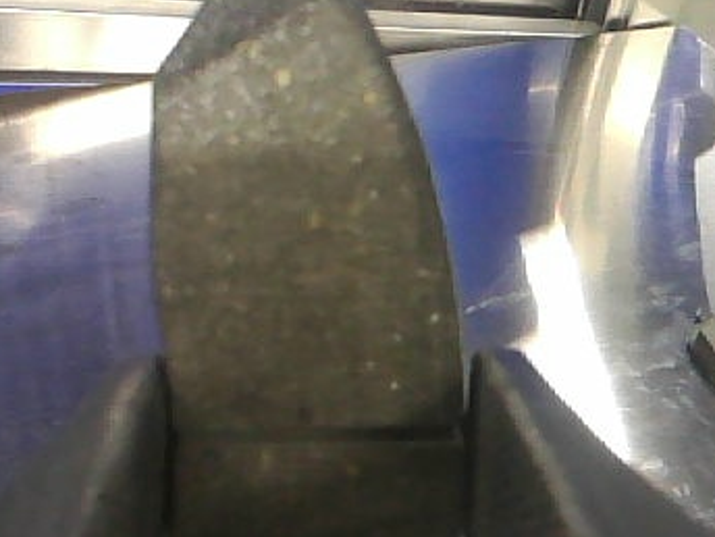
point (499, 242) observed depth: 548mm
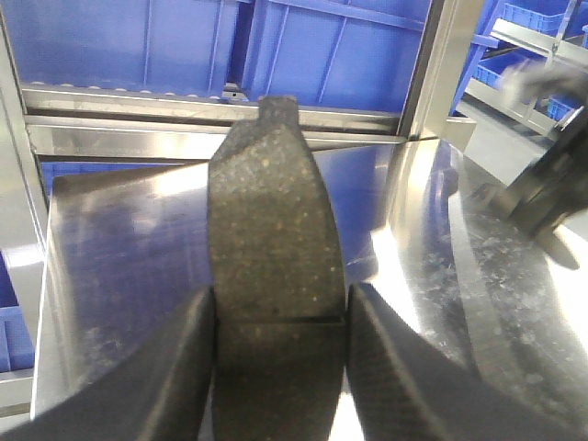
point (26, 157) observed depth: 557mm
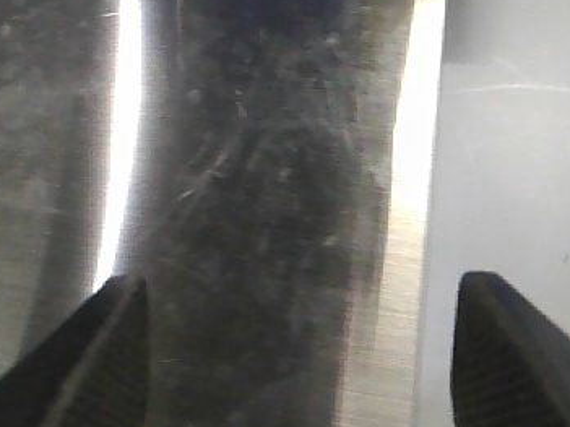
point (268, 255) observed depth: 288mm
